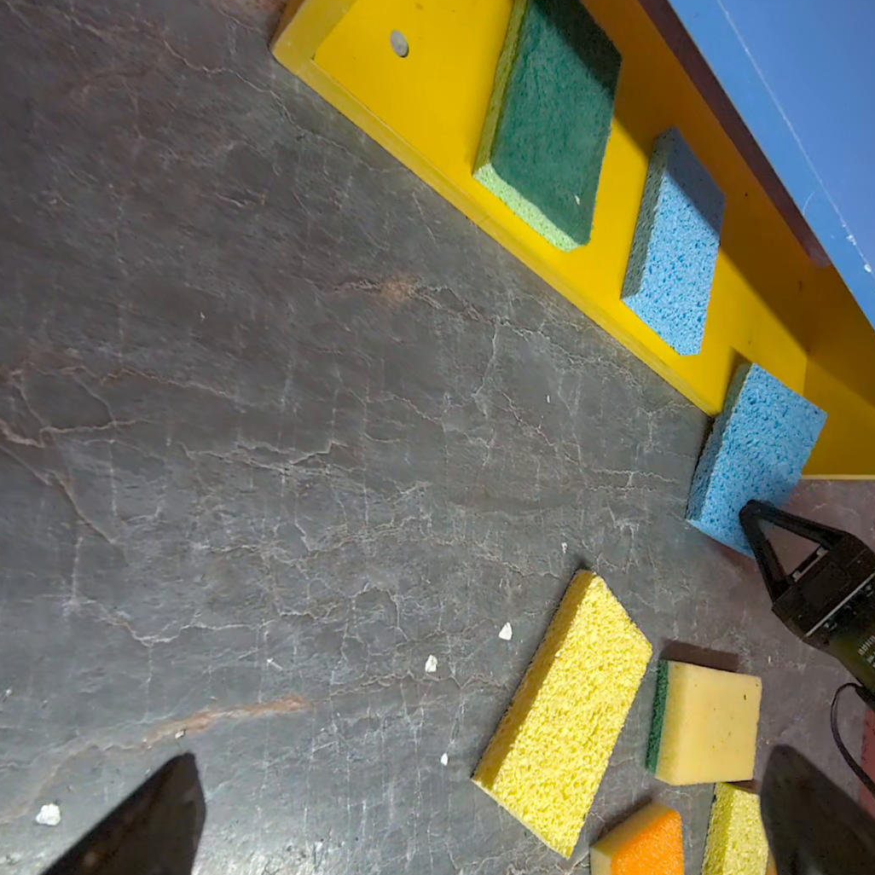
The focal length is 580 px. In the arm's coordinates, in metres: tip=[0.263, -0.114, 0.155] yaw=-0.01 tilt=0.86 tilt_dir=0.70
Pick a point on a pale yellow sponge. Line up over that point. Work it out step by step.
Pale yellow sponge: pixel (542, 765)
Where the gripper would land: (200, 627)
Offset right in the image ≈ 0.159 m
Offset up in the image ≈ -0.085 m
Image right, in the arm's axes = (cos(yaw), sin(yaw)) = (cos(-0.01), sin(-0.01)) = (1.000, -0.010)
Image up, in the arm's axes = (-sin(yaw), cos(yaw)) = (0.010, 1.000)
Move = offset right × image right + offset up × image up = 0.159 × (1.000, -0.010) + (-0.085) × (0.010, 1.000) = (0.158, -0.087) m
New position = tip + move = (0.263, -0.114) + (0.158, -0.087) = (0.421, -0.201) m
Distance to move = √(0.158² + (-0.087)²) = 0.180 m
Lined up before moving (within 0.02 m)? 0.180 ≥ 0.02, so no
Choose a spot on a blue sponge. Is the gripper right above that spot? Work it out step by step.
Blue sponge: pixel (679, 221)
Where the gripper would land: (200, 627)
Offset right in the image ≈ 0.274 m
Offset up in the image ≈ 0.207 m
Image right, in the arm's axes = (cos(yaw), sin(yaw)) = (cos(-0.01), sin(-0.01)) = (1.000, -0.010)
Image up, in the arm's axes = (-sin(yaw), cos(yaw)) = (0.010, 1.000)
Move = offset right × image right + offset up × image up = 0.274 × (1.000, -0.010) + 0.207 × (0.010, 1.000) = (0.276, 0.204) m
New position = tip + move = (0.263, -0.114) + (0.276, 0.204) = (0.539, 0.090) m
Distance to move = √(0.276² + 0.204²) = 0.343 m
Lined up (within 0.02 m)? 0.343 ≥ 0.02, so no
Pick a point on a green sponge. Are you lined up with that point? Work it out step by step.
Green sponge: pixel (542, 147)
Where the gripper would land: (200, 627)
Offset right in the image ≈ 0.141 m
Offset up in the image ≈ 0.201 m
Image right, in the arm's axes = (cos(yaw), sin(yaw)) = (cos(-0.01), sin(-0.01)) = (1.000, -0.010)
Image up, in the arm's axes = (-sin(yaw), cos(yaw)) = (0.010, 1.000)
Move = offset right × image right + offset up × image up = 0.141 × (1.000, -0.010) + 0.201 × (0.010, 1.000) = (0.143, 0.200) m
New position = tip + move = (0.263, -0.114) + (0.143, 0.200) = (0.406, 0.086) m
Distance to move = √(0.143² + 0.200²) = 0.246 m
Lined up (within 0.02 m)? 0.246 ≥ 0.02, so no
